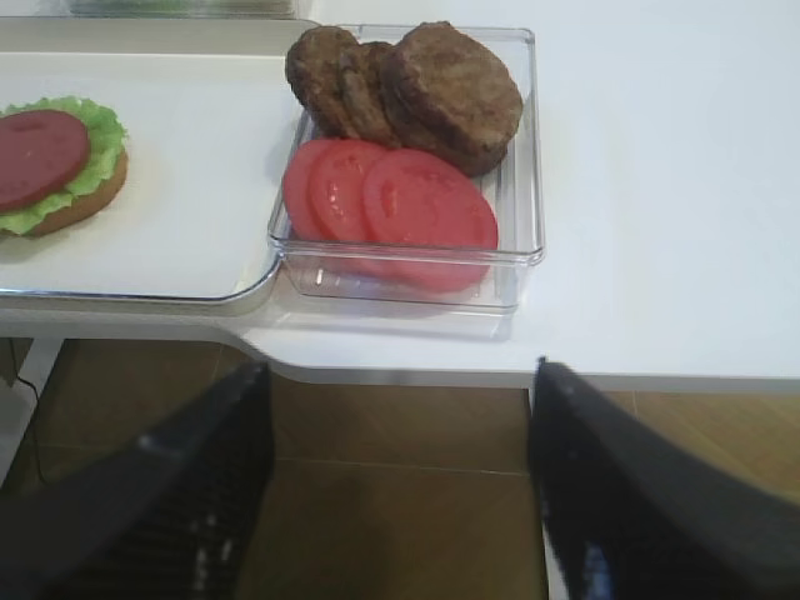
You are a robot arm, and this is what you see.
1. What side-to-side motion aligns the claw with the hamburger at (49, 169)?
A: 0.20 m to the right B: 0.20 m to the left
B
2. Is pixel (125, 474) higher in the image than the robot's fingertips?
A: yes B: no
B
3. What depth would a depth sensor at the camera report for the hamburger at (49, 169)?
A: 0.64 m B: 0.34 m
B
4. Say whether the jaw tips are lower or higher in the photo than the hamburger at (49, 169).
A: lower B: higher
A
